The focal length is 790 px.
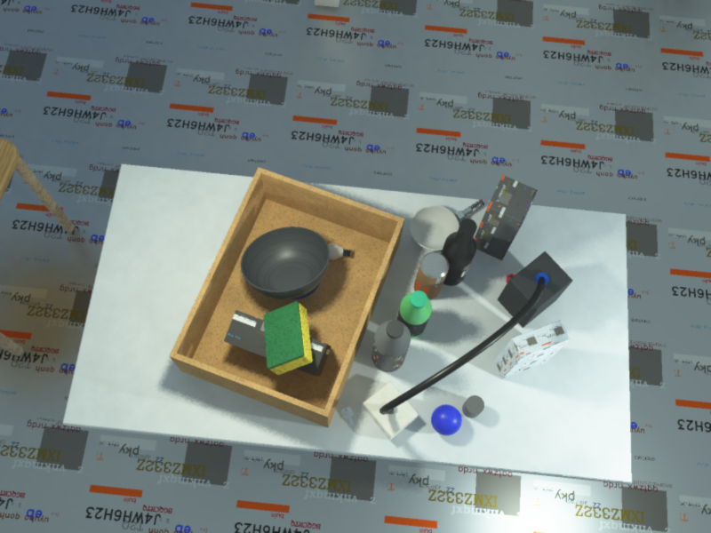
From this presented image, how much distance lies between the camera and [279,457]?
2.095 meters

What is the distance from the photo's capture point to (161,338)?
1.534 metres

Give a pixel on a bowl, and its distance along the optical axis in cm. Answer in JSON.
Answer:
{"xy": [285, 262], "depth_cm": 154.0}

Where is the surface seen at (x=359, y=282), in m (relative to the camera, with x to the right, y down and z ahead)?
(0.008, 0.033, 1.580)

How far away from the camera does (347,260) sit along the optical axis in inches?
62.81

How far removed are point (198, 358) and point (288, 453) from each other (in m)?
0.673

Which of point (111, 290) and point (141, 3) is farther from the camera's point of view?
point (141, 3)

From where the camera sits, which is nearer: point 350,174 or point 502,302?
point 502,302

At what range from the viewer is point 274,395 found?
4.527 ft

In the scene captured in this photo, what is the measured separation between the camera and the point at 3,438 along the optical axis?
2096 mm

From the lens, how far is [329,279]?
1581 mm

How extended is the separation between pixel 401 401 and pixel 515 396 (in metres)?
0.313

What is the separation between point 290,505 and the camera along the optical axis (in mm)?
2053

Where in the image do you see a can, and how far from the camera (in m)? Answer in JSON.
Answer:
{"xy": [431, 274], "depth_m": 1.450}

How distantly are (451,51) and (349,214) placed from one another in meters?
1.200

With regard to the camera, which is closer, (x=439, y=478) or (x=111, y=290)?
(x=111, y=290)

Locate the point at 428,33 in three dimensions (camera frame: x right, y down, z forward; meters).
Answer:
(0.237, -0.755, 2.573)

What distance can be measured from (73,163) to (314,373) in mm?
1329

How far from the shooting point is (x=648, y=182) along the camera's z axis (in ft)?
7.883

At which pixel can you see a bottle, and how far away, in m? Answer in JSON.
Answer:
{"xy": [415, 313], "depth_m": 1.421}
